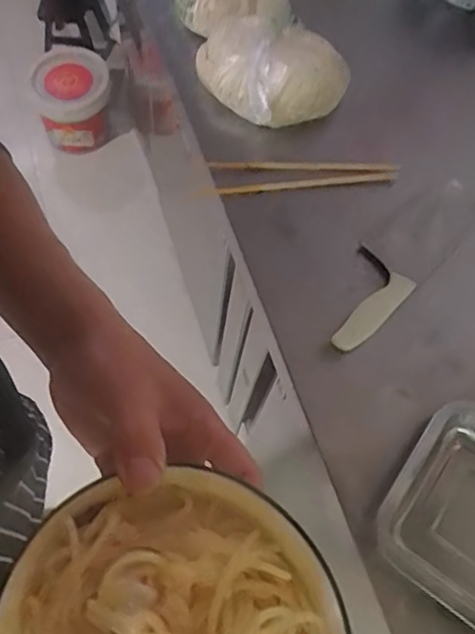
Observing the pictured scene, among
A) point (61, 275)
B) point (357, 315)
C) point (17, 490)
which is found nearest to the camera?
point (61, 275)

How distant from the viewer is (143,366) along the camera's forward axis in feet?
1.018

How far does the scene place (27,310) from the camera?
35.8 cm

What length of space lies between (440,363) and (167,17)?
59.7 centimetres

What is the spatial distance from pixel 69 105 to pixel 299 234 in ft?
3.363

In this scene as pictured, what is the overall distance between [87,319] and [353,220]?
447mm

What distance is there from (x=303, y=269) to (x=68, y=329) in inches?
16.33

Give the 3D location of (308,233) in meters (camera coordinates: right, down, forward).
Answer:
(0.083, -0.101, 0.699)

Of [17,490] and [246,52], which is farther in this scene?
[246,52]

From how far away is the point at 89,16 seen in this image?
1.716 meters

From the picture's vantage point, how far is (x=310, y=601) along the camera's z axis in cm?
26.1

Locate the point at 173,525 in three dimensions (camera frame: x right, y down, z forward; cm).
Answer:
(-2.9, 9.3, 26.2)

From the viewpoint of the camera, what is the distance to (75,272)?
1.184ft

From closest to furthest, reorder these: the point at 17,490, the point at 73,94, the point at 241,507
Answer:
the point at 241,507, the point at 17,490, the point at 73,94

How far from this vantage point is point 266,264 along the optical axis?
71.1cm

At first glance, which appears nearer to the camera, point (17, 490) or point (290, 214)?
point (17, 490)

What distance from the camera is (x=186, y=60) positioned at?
785mm

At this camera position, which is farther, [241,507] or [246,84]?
[246,84]

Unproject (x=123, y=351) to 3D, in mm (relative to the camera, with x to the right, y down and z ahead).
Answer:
(-63, 19, 315)

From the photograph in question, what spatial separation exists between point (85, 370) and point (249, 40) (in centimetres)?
55.3

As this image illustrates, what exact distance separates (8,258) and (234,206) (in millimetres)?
375

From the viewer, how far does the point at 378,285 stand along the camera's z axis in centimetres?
67.8

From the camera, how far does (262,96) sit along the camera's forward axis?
0.698 m
